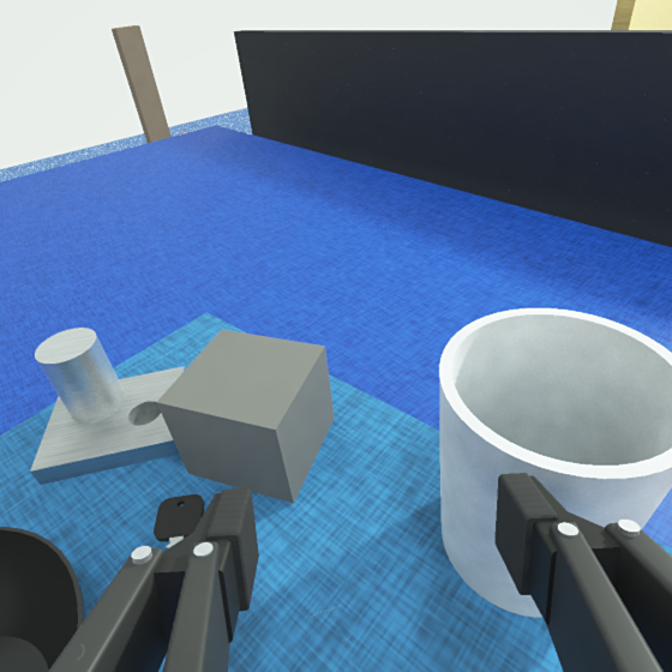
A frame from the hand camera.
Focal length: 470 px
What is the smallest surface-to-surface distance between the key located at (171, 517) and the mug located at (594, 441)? 129 mm
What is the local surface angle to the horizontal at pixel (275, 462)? 90 deg
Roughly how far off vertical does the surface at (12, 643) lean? 89 deg
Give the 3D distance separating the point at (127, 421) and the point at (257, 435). 121 mm
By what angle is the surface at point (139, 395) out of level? 0 deg
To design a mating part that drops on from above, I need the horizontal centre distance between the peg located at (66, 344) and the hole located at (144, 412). 38 mm
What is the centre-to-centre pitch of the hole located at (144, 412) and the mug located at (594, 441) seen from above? 237 mm
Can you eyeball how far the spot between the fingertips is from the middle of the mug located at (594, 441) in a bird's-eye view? 86 mm
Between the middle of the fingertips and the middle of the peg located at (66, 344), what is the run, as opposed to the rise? 236 mm
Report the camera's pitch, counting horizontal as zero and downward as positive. 37 deg
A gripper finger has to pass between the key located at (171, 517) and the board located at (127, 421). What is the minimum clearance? 35 mm
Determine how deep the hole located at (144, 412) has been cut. 11 mm
